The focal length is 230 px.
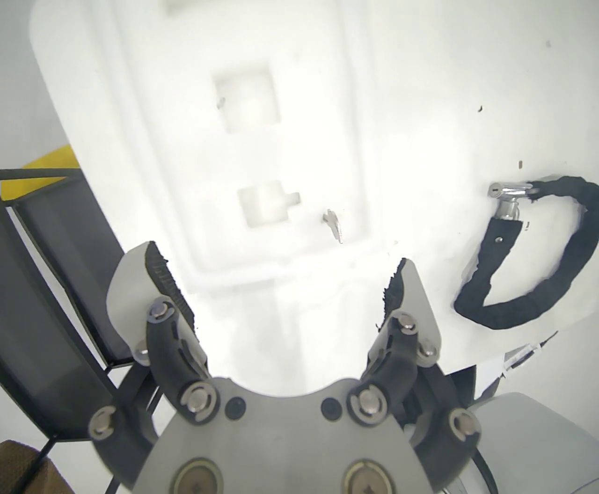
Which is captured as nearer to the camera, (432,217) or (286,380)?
(432,217)

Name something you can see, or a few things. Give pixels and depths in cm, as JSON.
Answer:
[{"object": "white foam tray", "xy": [153, 153], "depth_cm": 21.0}]

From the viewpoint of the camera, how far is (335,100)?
0.701ft

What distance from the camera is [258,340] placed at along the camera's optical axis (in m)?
0.295

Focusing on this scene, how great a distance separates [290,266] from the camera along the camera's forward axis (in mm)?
265

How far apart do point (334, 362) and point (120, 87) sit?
395mm

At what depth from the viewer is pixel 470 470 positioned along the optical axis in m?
0.346

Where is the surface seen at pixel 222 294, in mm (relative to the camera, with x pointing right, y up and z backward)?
(-77, -53, -271)

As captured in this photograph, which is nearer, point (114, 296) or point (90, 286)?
point (114, 296)

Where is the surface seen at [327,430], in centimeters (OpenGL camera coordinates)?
(1.0, -4.5, -5.4)

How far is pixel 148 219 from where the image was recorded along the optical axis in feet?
0.768

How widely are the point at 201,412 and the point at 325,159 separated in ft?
0.754

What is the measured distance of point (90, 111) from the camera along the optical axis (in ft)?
0.637

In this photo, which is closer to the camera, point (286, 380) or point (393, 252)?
point (393, 252)

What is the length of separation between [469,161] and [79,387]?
1.014 metres

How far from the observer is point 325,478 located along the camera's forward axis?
4.6cm

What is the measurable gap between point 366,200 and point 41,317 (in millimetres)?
800

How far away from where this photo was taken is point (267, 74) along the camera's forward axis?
0.193 m
